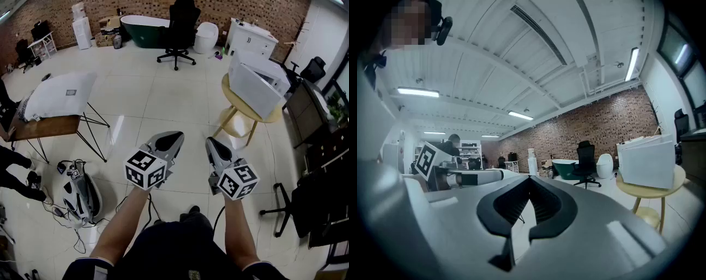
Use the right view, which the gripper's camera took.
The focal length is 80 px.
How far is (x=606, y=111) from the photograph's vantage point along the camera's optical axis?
7.067ft

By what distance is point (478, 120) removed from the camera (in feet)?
11.27

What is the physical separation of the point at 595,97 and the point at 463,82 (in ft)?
13.05

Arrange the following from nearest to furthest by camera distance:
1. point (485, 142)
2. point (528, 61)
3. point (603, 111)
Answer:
point (528, 61) < point (603, 111) < point (485, 142)

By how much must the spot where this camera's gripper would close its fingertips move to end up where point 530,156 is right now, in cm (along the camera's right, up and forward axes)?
(-7.6, -84.2, 374.9)

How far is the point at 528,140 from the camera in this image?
14.497 ft

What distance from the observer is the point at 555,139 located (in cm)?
339.2

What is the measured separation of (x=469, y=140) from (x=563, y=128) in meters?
5.90

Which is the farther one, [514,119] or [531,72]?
[514,119]

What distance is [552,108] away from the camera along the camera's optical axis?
3513 mm

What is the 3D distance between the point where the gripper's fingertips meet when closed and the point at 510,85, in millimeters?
2424

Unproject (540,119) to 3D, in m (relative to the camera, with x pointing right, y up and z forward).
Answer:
(0.415, 0.908, 3.902)

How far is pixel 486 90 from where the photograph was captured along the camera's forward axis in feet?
6.41

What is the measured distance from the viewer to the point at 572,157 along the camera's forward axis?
290.1 centimetres

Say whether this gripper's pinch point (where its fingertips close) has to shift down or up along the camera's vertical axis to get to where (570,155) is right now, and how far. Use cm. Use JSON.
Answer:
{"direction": "down", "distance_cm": 62.8}

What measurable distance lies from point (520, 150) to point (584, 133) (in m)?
3.38

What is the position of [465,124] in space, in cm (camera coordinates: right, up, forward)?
(-342.5, 65.9, 354.6)

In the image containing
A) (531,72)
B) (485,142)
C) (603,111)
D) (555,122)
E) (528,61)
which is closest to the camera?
(528,61)

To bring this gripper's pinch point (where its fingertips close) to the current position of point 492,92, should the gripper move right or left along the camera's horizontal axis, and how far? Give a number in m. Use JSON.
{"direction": "left", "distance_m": 1.131}

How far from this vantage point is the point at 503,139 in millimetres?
5991

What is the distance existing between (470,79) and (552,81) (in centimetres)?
213.9

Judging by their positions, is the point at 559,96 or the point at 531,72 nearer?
the point at 531,72

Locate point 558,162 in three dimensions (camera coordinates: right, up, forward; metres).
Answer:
(0.941, -0.878, 2.774)

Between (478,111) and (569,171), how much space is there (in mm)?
3886

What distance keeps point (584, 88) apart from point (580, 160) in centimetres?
203.3

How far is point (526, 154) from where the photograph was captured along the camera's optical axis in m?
4.42

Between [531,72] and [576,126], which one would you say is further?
[576,126]
